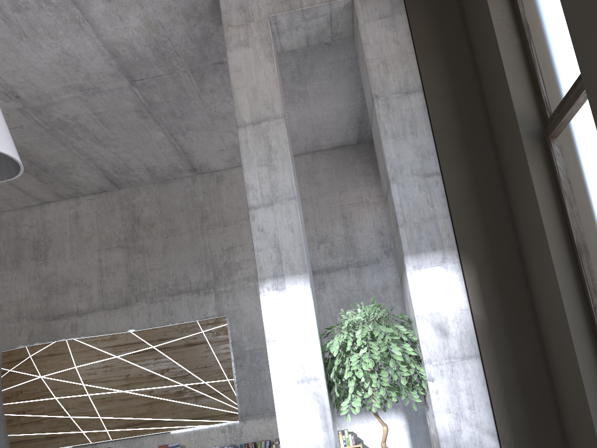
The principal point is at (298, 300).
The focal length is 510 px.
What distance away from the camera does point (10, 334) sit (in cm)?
784

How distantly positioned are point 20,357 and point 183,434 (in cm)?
267

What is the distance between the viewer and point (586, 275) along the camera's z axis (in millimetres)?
3188

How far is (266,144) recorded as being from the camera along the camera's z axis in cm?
421

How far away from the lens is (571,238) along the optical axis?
330cm

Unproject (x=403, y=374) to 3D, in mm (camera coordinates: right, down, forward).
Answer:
(765, 531, 3717)

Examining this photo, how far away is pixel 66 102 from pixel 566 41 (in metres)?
5.04

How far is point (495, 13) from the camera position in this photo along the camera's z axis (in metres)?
3.63

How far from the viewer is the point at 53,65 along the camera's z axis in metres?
5.15

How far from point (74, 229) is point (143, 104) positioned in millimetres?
2889

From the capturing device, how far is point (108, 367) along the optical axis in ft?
24.3

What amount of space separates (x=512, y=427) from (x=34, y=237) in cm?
747

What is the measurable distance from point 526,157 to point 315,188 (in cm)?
452

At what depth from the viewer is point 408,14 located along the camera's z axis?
14.0 ft

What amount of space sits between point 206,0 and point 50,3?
4.38 ft

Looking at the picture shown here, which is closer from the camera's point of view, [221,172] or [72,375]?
[72,375]

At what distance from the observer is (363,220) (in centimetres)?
753

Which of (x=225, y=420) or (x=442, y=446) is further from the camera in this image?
(x=225, y=420)

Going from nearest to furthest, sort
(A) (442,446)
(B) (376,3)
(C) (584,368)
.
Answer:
1. (C) (584,368)
2. (A) (442,446)
3. (B) (376,3)

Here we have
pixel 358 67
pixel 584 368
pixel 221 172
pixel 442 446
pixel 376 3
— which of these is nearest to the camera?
pixel 584 368

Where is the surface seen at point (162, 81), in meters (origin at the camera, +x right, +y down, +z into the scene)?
(-1.50, -2.42, 5.65)

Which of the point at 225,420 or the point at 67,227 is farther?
the point at 67,227

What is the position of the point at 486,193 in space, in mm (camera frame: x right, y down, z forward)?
(1443, -826, 3924)
